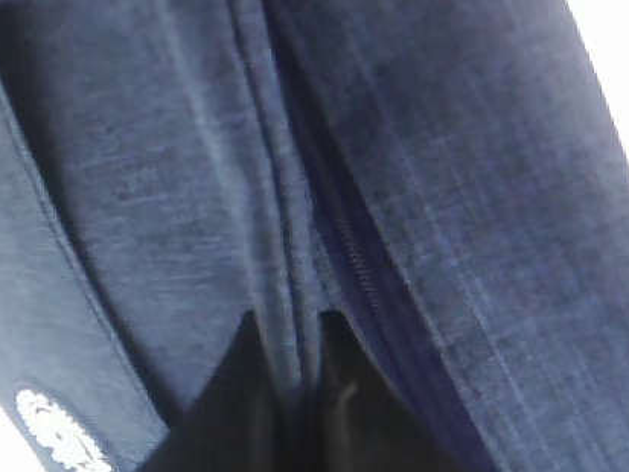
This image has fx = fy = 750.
<question>Depth to the spot at column 354, row 379, please. I need it in cm.</question>
<answer>9.6 cm</answer>
<question>I'd like the distance from the camera to the spot at column 433, row 462. I need it in cm.</question>
<answer>8.0 cm</answer>
<question>Tell me the distance from the viewpoint to the spot at column 262, row 414. I need it in cm.</question>
<answer>8.8 cm</answer>
<question>please estimate depth for the spot at column 322, row 361
I need it in cm.</question>
<answer>10.0 cm</answer>
<question>How far does the spot at column 363, row 372 lie from the point of view of this shot? I need it in cm.</question>
<answer>9.8 cm</answer>
<question>Need depth of the spot at column 334, row 326 from the camera. I need it in cm.</question>
<answer>11.3 cm</answer>
<question>What distance separates the spot at column 247, row 329 from the camera? I need it in cm.</question>
<answer>11.2 cm</answer>
